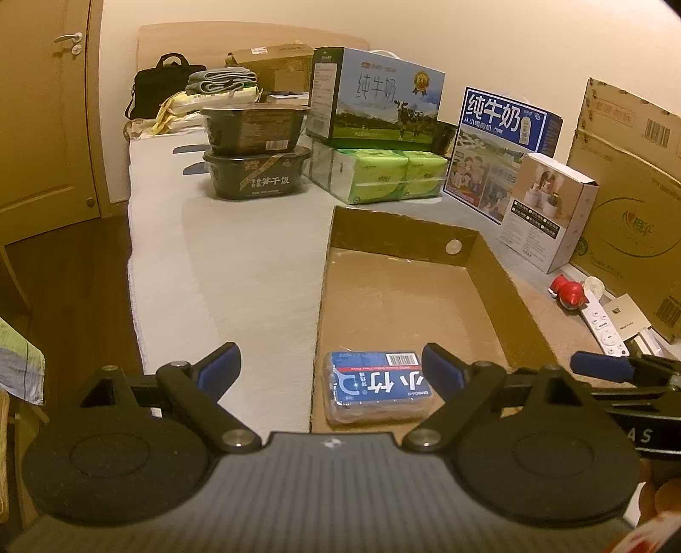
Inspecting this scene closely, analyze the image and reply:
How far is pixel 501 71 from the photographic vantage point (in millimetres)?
1036

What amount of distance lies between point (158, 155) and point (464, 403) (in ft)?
3.10

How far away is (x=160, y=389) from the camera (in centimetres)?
8.2

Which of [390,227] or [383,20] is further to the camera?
[383,20]

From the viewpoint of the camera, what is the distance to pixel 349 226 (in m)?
0.42

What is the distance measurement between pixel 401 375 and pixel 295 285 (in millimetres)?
179

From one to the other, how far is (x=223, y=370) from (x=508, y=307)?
1.034 ft

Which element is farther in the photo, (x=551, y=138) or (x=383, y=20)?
(x=383, y=20)

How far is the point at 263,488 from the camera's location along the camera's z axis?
4.5cm

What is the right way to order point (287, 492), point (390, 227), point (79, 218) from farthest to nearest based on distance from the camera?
1. point (79, 218)
2. point (390, 227)
3. point (287, 492)

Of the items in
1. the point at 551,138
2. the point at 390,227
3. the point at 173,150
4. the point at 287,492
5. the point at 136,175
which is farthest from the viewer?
the point at 173,150

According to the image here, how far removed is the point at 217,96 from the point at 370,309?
99.5cm

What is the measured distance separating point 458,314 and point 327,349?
169 millimetres

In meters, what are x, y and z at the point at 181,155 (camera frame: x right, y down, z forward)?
(-0.411, -0.310, 0.758)

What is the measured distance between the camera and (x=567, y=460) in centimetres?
4.2

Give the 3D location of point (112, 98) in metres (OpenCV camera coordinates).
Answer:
(-1.044, -0.814, 1.078)

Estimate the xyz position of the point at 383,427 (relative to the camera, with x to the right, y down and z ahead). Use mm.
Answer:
(41, 125, 227)

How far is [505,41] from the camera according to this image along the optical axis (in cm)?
95.7

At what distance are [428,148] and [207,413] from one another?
0.74 metres

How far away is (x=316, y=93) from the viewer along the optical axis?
0.57 m

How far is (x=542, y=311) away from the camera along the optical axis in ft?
1.27

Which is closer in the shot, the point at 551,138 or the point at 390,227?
the point at 390,227

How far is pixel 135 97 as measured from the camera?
1057 mm
